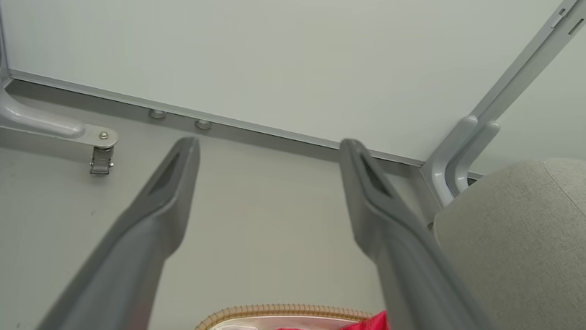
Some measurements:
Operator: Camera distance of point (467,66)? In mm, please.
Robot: ~750mm
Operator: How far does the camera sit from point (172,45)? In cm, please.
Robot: ~64.6cm
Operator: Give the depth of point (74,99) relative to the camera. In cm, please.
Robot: ~76.0cm
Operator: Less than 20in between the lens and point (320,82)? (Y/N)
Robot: N
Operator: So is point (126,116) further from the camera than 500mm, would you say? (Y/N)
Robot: Y
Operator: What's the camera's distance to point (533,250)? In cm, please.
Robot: ~51.6cm
